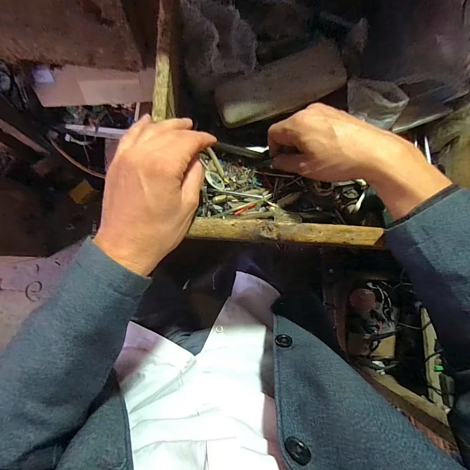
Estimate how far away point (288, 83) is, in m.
0.297
